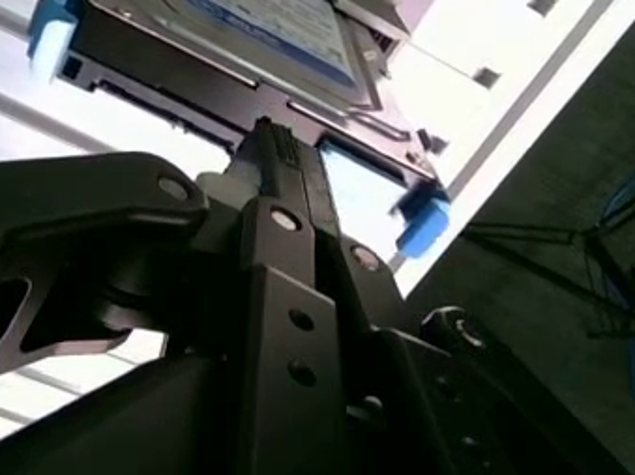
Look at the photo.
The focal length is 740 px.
Prompt: How far apart are the spot at pixel (388, 113) and the disk at (255, 6) in real space, point to point (cm)?
Response: Straight line: 5.4 centimeters.

Prompt: What depth does the camera see the spot at pixel (409, 0) at (cm)?
Response: Roughly 32.3 centimeters from the viewpoint.

Prompt: depth from camera for the spot at pixel (191, 382)
Measure in cm.
Response: It's 8.5 centimeters away.

Prompt: What is the distance between the camera and the disk at (255, 6) (cm)?
Response: That's 22.9 centimeters.

Prompt: Can you tell me whether the spot at pixel (403, 71) or the spot at pixel (476, 466) is closer to the camera?
Response: The spot at pixel (476, 466) is closest.

Prompt: is the spot at pixel (426, 23) closer than 70 centimeters to the camera
Return a boolean.
Response: true

